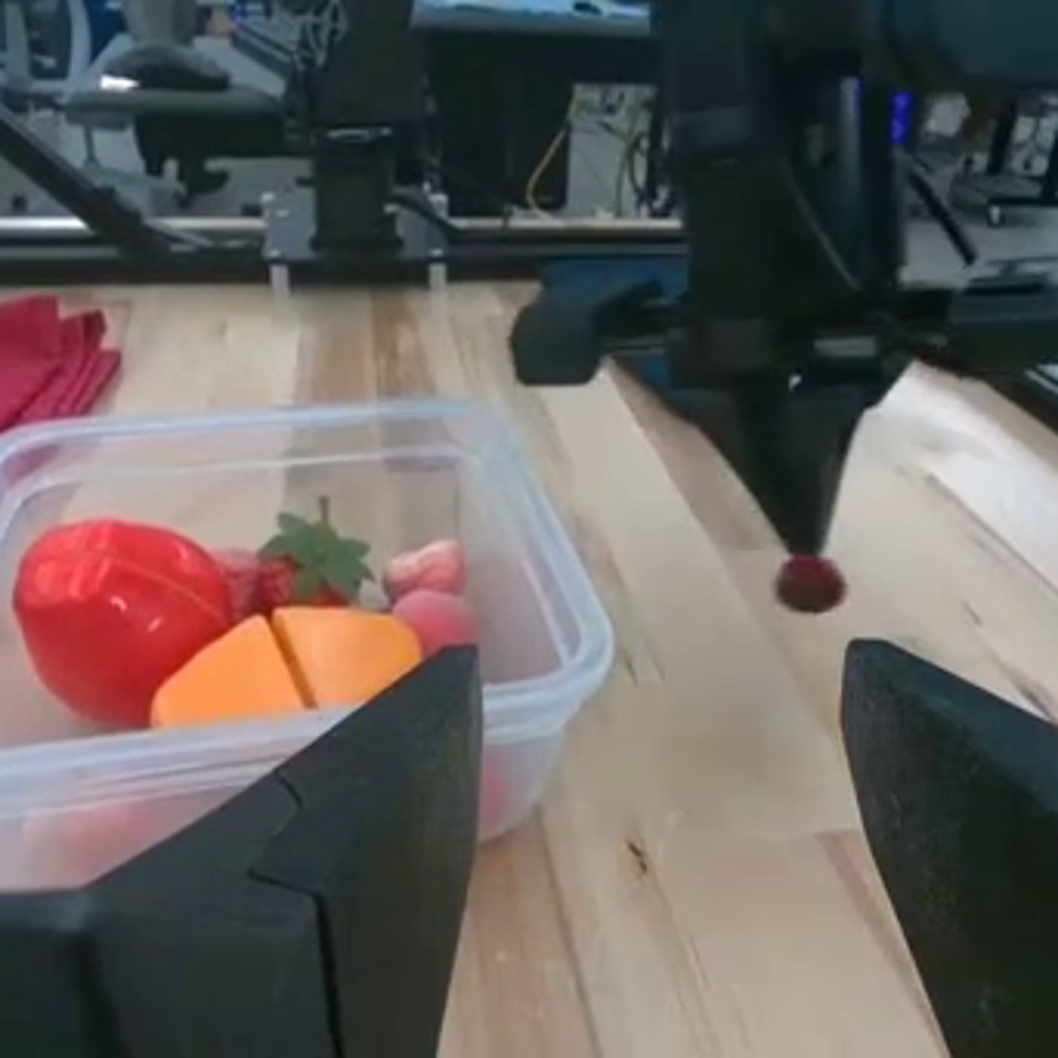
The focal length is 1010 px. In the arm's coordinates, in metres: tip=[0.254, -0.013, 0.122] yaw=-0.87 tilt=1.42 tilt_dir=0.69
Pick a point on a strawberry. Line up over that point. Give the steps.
Strawberry: at (320, 552)
Spot straight below the gripper: below the picture
Offset right in the picture ≈ -0.082 m
Offset up in the picture ≈ 0.191 m
Picture right, in the arm's axes = (cos(yaw), sin(yaw)) = (cos(-0.87), sin(-0.87)) = (0.645, -0.764)
Picture up, in the arm's axes = (-sin(yaw), cos(yaw)) = (0.764, 0.645)
Move = offset right · picture right + offset up · picture up = -0.082 · (0.645, -0.764) + 0.191 · (0.764, 0.645) = (0.093, 0.186) m
New position = tip + move = (0.254, -0.013) + (0.093, 0.186) = (0.347, 0.173) m
Distance to move = √(0.093² + 0.186²) = 0.208 m
Lined up before moving (within 0.02 m)? 0.208 ≥ 0.02, so no
